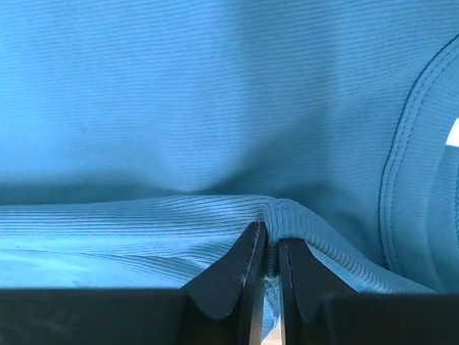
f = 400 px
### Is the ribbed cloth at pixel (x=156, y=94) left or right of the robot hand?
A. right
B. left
B.

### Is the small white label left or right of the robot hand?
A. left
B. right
B.

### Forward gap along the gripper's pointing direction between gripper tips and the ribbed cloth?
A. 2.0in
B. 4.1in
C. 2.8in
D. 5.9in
A.

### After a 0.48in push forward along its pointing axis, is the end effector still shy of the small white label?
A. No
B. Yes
B.

